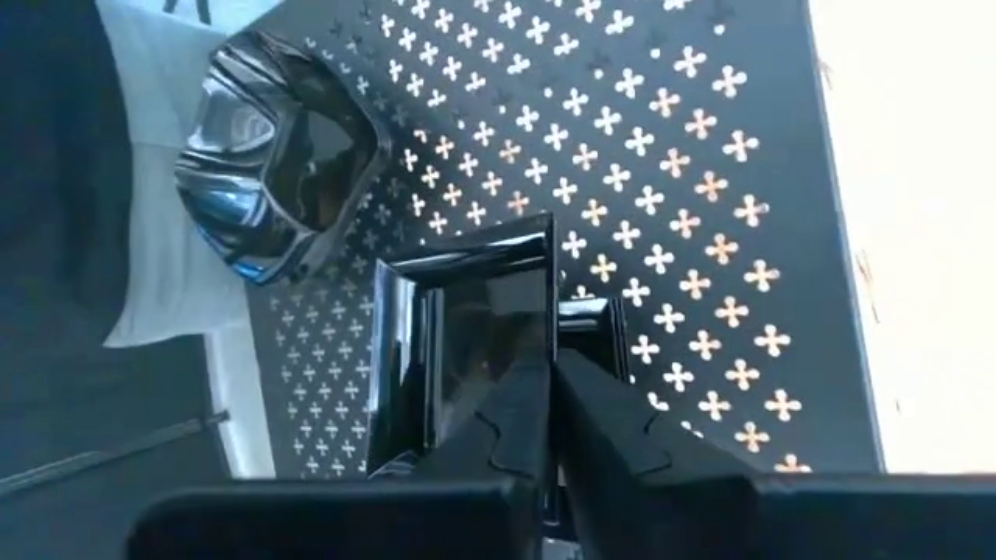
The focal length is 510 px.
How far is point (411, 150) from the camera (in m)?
0.17
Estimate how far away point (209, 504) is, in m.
0.04
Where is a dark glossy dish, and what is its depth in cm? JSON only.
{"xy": [285, 156], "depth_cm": 16.4}
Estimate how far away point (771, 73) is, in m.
0.11
